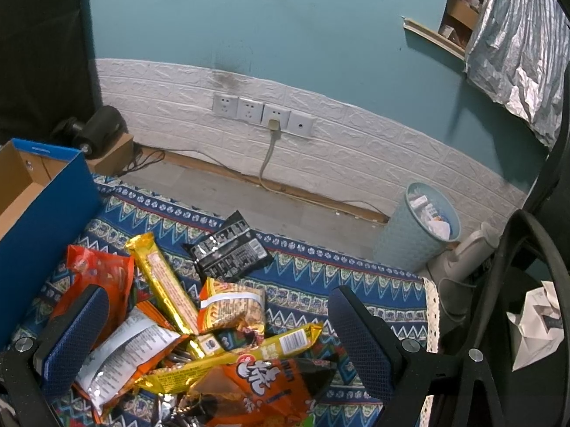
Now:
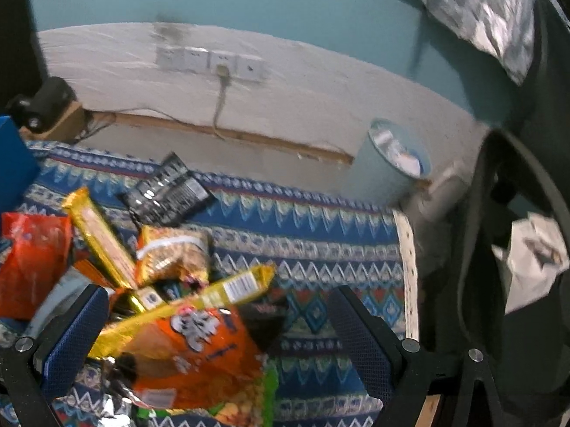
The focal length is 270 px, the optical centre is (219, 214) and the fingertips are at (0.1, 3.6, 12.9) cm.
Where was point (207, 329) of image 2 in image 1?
[269, 376]
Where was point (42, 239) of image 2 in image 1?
[107, 276]
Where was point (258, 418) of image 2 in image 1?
out of view
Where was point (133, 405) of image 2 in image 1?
out of view
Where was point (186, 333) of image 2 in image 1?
[251, 379]
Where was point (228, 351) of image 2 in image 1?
[284, 396]
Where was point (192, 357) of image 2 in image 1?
[255, 399]
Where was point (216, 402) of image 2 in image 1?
out of view
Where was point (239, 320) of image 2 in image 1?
[297, 371]
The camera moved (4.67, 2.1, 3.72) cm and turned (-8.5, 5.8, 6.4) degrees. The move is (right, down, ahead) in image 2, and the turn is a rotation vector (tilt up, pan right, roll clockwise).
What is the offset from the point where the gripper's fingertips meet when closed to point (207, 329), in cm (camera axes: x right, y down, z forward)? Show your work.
Same point in image 1: (269, 376)
Lens distortion: too large to triangulate
Depth by eye ≈ 19.6 cm
Right of the camera ≈ -0.9 cm
Down from the camera ≈ 8.9 cm
Offset = (right, down, depth) - fingertips = (-0.9, 8.9, 19.6) - (0.1, 3.6, 12.9) = (-1.0, 5.3, 6.7) cm
Is that point where the fingertips would close? no
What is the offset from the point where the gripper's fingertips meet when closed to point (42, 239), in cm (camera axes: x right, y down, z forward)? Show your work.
Same point in image 1: (107, 276)
Lens distortion: too large to triangulate
Depth by eye ≈ 27.4 cm
Right of the camera ≈ -21.5 cm
Down from the camera ≈ 3.0 cm
Offset = (right, down, depth) - fingertips = (-21.5, 3.0, 27.4) - (0.1, 3.6, 12.9) = (-21.6, -0.6, 14.5) cm
Is that point where the fingertips would close? no
